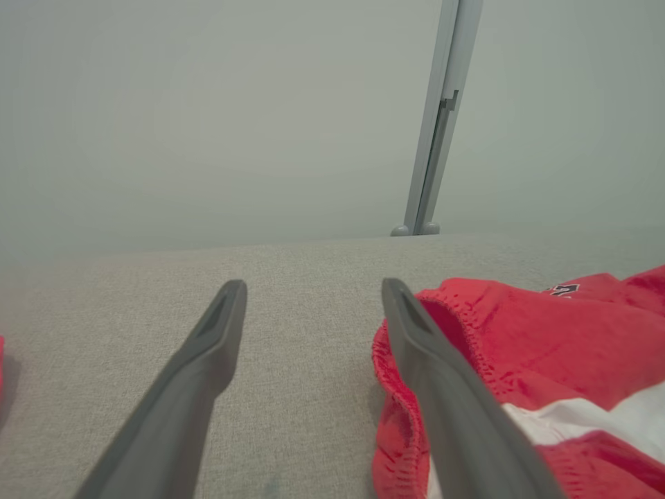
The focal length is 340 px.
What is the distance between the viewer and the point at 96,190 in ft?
1.84

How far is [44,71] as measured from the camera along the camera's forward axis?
47.0 cm

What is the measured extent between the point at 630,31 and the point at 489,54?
29.1 cm

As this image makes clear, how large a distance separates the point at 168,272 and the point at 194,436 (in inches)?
11.57

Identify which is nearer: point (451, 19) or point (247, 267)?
point (247, 267)

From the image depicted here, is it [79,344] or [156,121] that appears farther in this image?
[156,121]

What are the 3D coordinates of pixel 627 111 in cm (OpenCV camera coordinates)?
(62.7, -29.2, 72.4)

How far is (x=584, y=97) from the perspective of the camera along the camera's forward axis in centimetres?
69.1

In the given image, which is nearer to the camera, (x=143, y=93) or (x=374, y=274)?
(x=374, y=274)

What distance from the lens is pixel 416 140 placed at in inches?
25.87

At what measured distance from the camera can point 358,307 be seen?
0.925 feet

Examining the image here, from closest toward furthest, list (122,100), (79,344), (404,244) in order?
(79,344) → (404,244) → (122,100)

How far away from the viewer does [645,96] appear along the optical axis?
2.342 feet

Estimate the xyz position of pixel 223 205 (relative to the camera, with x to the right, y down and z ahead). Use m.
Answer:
(-0.201, -0.081, 0.628)

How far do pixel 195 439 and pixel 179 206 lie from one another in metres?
0.61

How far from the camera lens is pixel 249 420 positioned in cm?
18.8

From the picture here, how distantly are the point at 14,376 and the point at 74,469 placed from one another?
0.10m

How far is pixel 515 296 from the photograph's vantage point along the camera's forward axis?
203mm

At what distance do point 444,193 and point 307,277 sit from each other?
0.52 metres

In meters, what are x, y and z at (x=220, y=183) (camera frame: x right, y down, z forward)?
(-0.199, -0.118, 0.608)

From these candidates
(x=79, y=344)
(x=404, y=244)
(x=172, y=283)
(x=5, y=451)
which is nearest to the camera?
(x=5, y=451)

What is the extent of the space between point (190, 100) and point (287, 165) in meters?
0.18

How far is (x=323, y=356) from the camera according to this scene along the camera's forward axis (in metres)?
0.23
